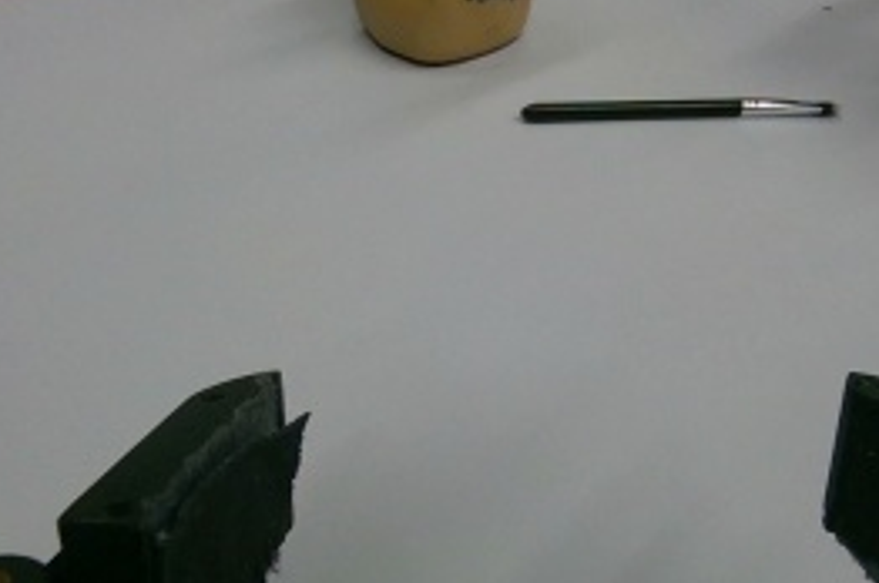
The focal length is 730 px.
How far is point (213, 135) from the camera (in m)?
0.28
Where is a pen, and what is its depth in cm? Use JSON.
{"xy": [712, 108], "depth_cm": 32.8}
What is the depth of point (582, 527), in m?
0.19
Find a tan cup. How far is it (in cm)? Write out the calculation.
Pixel: (441, 11)
Edges: (360, 15), (528, 15)
Apparent size = 528 − 360 = 168 px
True size ≈ 7.9 cm
Distance = focal length × true size / apparent size = 730 × 7.9 / 168 = 34.3 cm
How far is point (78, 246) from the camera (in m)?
0.24
